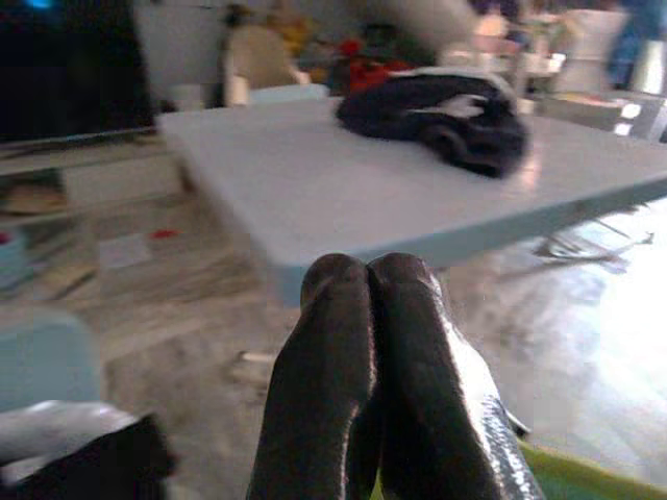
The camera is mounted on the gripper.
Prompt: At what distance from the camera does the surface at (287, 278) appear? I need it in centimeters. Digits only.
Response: 37.9

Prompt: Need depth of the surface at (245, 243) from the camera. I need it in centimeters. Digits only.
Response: 43.6

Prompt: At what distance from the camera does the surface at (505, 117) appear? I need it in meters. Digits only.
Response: 0.760

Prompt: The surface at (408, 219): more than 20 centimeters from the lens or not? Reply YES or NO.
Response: YES.

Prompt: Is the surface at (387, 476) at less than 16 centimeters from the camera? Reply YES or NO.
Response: YES.

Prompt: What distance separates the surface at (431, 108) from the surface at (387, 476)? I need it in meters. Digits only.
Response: 0.738

